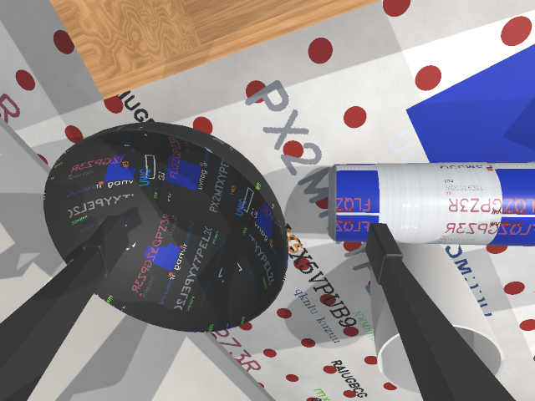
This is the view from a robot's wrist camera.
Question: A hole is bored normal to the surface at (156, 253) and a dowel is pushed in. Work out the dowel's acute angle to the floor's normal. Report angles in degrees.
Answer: 49

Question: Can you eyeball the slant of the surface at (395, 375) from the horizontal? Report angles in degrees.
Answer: 90

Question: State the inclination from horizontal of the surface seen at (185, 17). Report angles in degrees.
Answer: 90

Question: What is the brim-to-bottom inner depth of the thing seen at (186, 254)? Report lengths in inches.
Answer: 3

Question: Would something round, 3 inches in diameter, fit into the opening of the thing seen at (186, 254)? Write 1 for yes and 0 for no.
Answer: 1

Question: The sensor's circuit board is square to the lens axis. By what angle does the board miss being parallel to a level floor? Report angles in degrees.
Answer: 32

